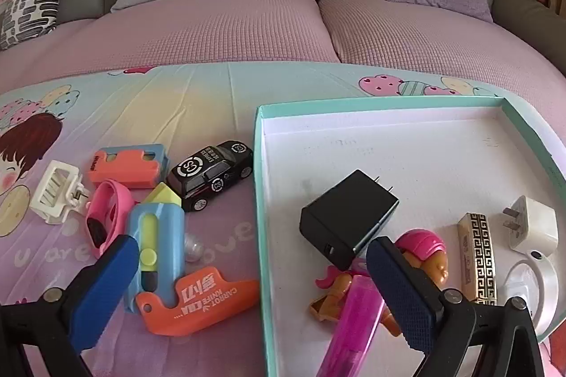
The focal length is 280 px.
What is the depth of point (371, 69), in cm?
31.6
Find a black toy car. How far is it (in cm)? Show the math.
Pixel: (214, 169)
Opposite edges: (197, 152), (224, 189)
Size in the image = √((224 − 197)² + (189 − 152)²) = 46 px
True size ≈ 3.4 cm
Depth = focal length × true size ÷ size in the image = 280 × 3.4 ÷ 46 = 20.7 cm
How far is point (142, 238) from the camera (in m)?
0.15
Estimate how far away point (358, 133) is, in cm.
23.0
